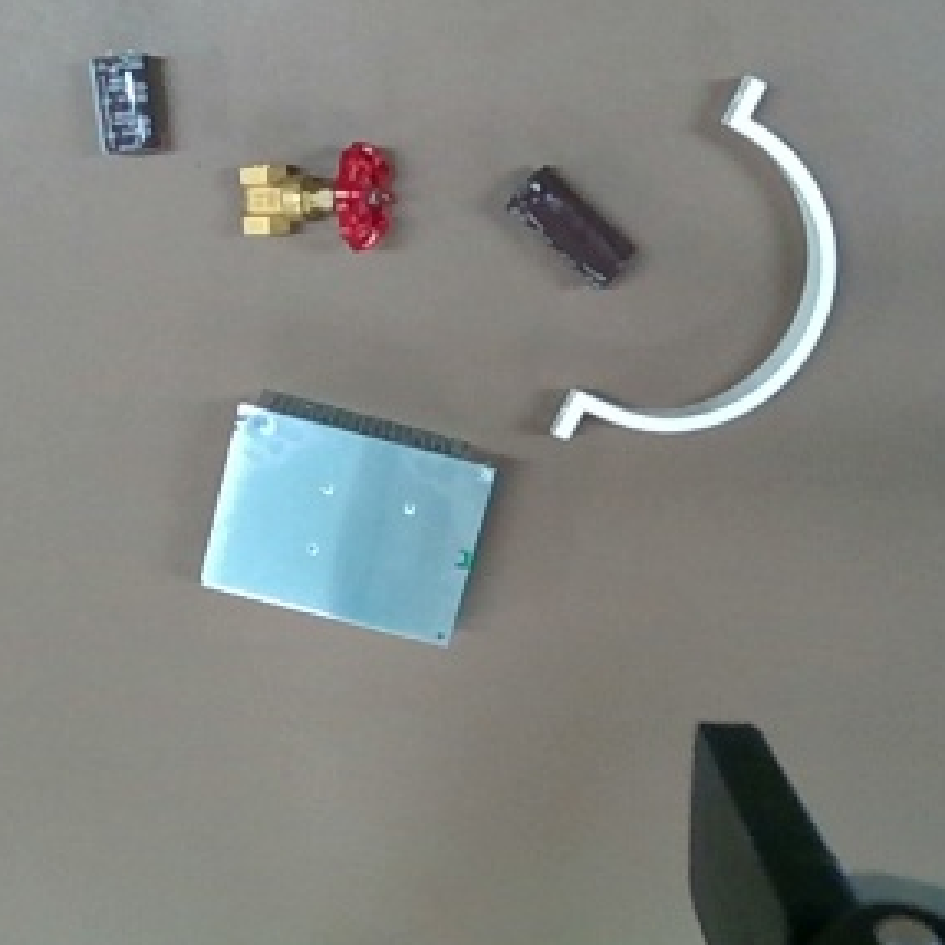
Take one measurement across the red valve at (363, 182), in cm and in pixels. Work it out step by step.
Physical span ≈ 5.0 cm
Edges: (363, 143), (363, 248)
Span in the image = 248 - 143 = 105 px
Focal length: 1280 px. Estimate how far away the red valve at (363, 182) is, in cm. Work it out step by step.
Distance = focal length · physical span / span in the image = 1280 · 5.0 / 105 = 61.0 cm
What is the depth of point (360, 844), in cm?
70.6
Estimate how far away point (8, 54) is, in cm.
64.3
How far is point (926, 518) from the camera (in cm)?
65.7
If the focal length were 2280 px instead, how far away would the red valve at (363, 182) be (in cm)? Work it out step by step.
Distance = focal length · physical span / span in the image = 2280 · 5.0 / 105 = 108.6 cm
